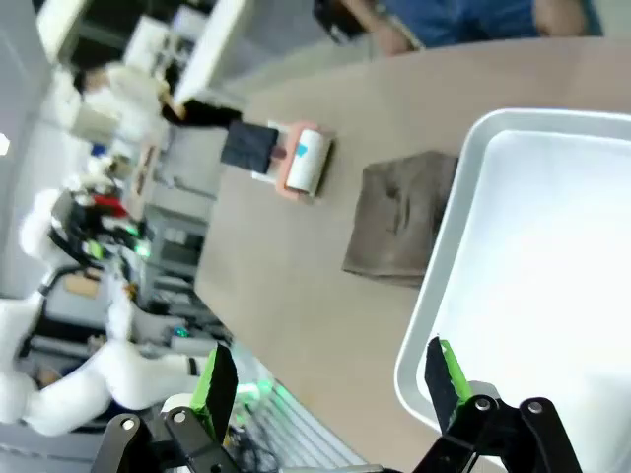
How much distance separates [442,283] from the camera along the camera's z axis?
361 mm

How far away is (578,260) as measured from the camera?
0.25 metres

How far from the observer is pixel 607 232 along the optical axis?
22.5cm

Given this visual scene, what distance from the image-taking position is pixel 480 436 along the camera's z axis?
79 millimetres

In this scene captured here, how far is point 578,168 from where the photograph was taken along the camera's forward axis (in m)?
0.26

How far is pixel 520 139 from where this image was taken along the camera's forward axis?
309mm

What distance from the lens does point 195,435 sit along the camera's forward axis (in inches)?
3.27

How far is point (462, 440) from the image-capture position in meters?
0.08
